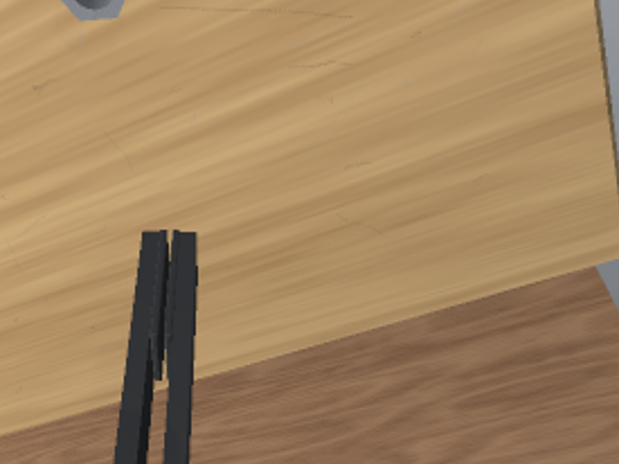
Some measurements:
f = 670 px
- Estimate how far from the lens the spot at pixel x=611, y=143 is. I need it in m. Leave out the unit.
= 0.229
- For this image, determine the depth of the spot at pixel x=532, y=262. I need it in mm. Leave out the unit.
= 276
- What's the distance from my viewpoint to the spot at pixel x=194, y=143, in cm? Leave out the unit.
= 20.7
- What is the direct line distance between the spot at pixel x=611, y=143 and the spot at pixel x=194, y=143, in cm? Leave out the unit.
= 13.5
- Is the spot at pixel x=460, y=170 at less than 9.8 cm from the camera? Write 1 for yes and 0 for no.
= 0
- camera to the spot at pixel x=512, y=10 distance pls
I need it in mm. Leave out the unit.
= 184
